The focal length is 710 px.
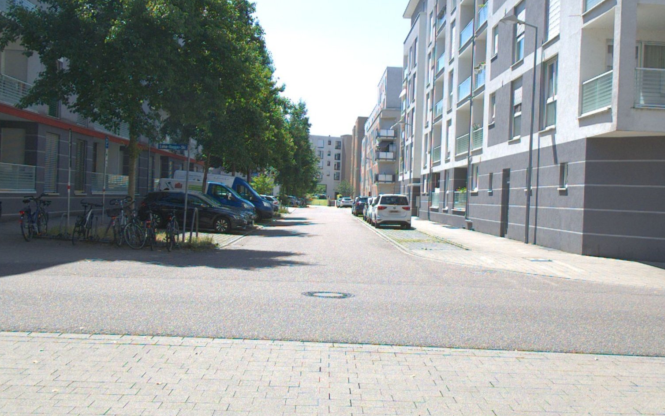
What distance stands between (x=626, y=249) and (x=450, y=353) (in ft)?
44.7

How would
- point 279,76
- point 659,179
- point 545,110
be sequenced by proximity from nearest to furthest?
point 659,179
point 545,110
point 279,76

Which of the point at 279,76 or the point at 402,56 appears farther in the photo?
the point at 402,56

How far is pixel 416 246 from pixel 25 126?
51.9 feet

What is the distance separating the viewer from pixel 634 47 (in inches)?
688

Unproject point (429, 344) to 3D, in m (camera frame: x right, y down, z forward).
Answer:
(1.01, 1.37, 7.45)

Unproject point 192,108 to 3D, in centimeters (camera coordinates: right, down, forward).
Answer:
(-422, -287, 2164)

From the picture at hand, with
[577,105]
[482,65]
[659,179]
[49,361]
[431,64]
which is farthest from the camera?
[431,64]

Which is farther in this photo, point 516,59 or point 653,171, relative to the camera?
point 516,59

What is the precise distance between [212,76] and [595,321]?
1480 cm

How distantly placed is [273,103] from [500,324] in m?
37.2

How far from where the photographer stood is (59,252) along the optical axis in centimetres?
1649

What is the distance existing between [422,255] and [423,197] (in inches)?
1321

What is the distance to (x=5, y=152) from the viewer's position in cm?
2740

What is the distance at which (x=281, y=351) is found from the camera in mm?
6790

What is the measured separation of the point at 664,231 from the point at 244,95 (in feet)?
39.8

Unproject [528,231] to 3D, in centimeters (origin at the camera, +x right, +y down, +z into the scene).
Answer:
(674, 77, 2427)

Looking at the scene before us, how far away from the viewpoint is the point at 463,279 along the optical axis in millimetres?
13287

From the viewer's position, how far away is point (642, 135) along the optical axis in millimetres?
18471

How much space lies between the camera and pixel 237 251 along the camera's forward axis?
19446 mm

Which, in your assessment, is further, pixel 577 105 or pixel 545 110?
pixel 545 110

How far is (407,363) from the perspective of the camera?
6479mm

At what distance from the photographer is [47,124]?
2805cm
